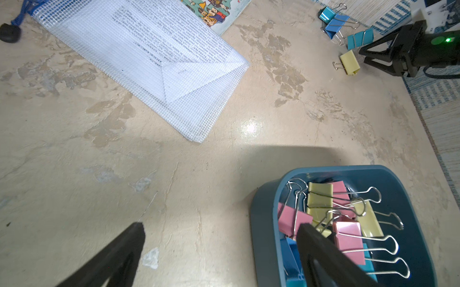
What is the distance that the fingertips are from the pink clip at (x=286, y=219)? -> 12.8 centimetres.
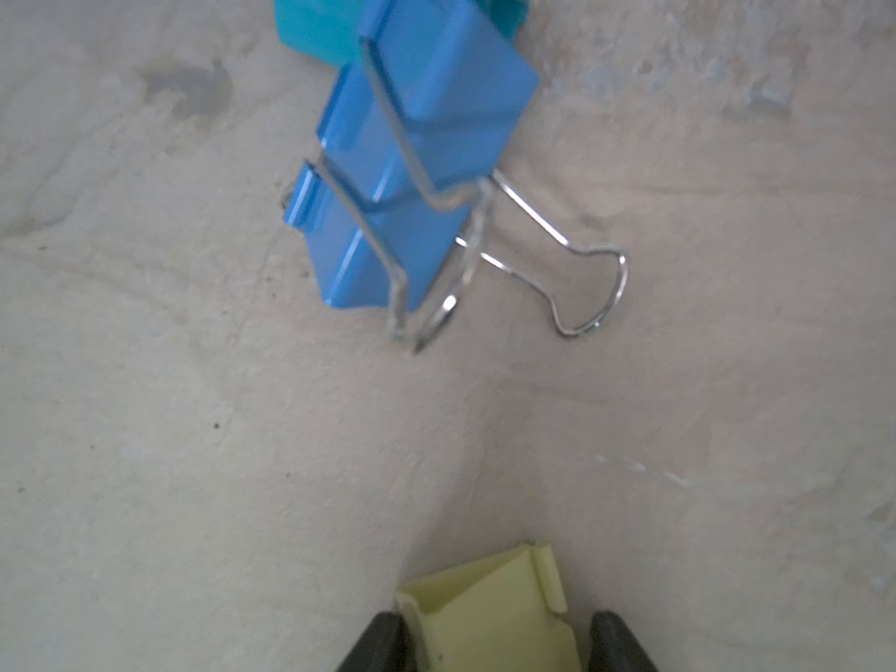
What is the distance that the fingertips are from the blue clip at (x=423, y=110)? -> 9.6 centimetres.
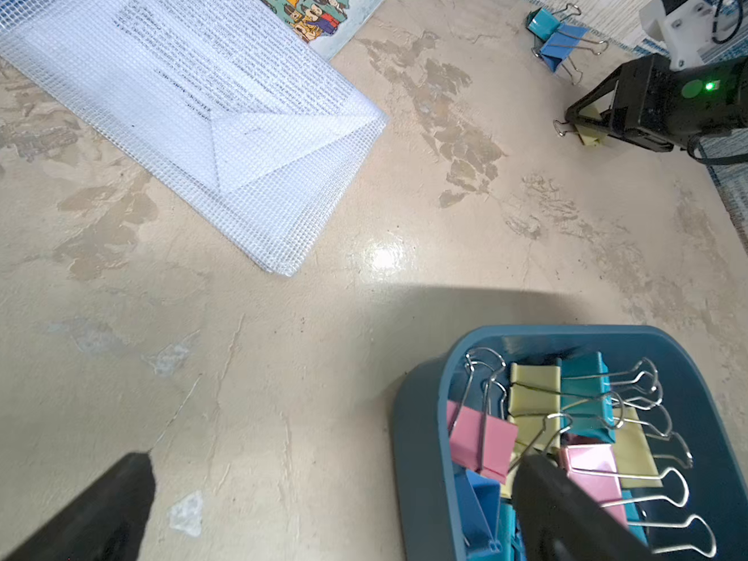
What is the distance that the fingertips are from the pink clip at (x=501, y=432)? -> 15.8 centimetres.
